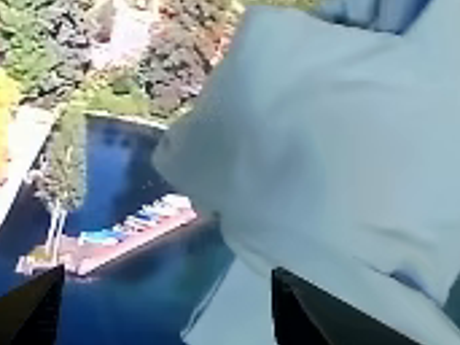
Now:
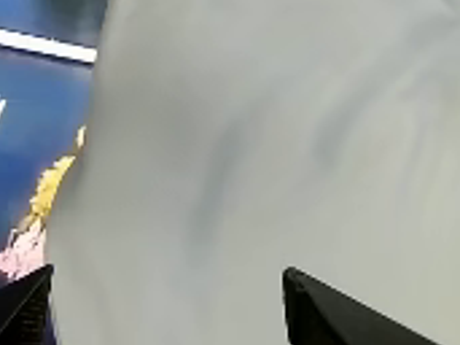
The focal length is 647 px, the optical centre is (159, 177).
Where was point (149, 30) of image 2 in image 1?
out of view
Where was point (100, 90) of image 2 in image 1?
out of view
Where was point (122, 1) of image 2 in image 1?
out of view
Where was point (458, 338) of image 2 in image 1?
[291, 260]
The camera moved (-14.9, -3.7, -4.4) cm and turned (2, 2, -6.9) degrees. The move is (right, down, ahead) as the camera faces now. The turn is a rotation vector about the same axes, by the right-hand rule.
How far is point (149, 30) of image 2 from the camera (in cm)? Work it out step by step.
In image 1: out of view, so can't triangulate
Depth ≈ 33.2 cm
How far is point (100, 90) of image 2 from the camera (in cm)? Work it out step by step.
In image 1: out of view, so can't triangulate
Depth ≈ 33.8 cm
